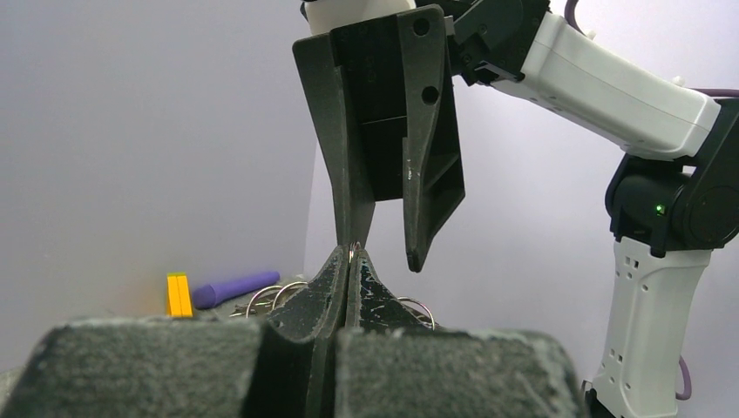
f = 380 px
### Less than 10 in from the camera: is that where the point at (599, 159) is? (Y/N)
N

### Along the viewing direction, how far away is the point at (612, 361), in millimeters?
~398 mm

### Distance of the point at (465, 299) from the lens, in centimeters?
~81 cm

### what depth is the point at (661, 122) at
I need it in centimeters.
~31 cm

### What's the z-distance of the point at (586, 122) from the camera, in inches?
~12 in

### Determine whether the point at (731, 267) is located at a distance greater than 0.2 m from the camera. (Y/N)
Y

